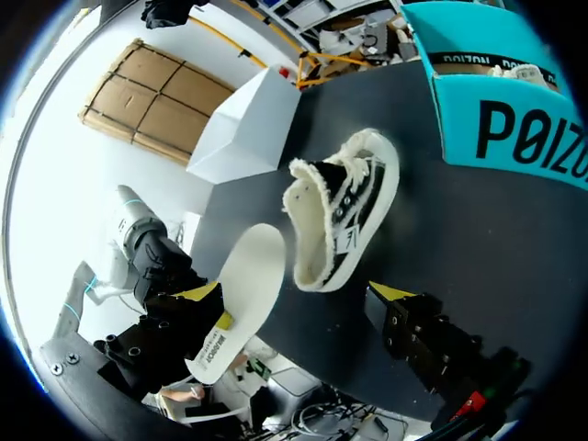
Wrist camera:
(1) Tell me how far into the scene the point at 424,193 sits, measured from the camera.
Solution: 230 millimeters.
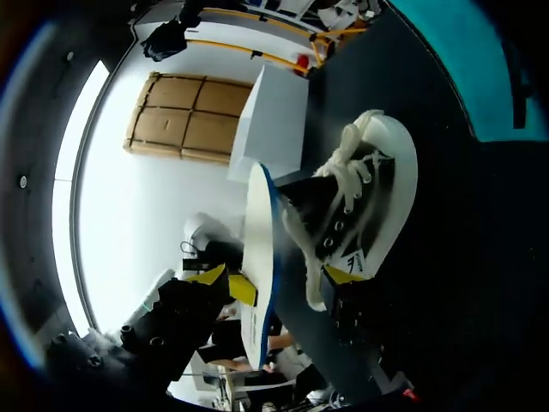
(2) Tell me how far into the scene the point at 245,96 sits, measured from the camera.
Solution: 1418 millimeters.
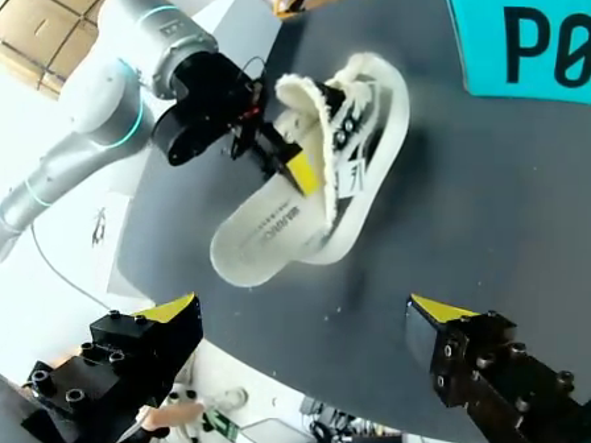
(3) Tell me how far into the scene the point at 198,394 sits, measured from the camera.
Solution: 1332 millimeters.
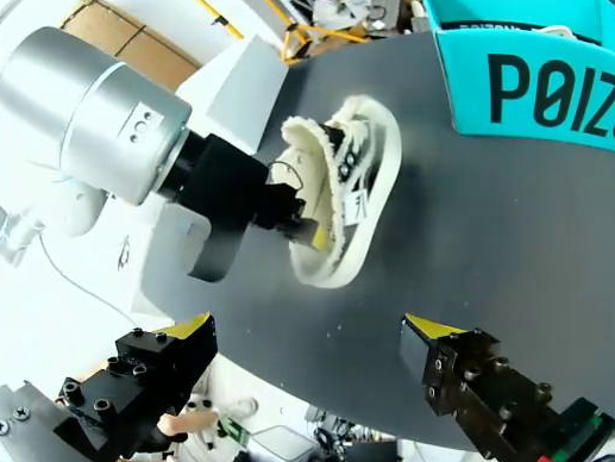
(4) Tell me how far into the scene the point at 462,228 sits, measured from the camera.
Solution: 238 millimeters.
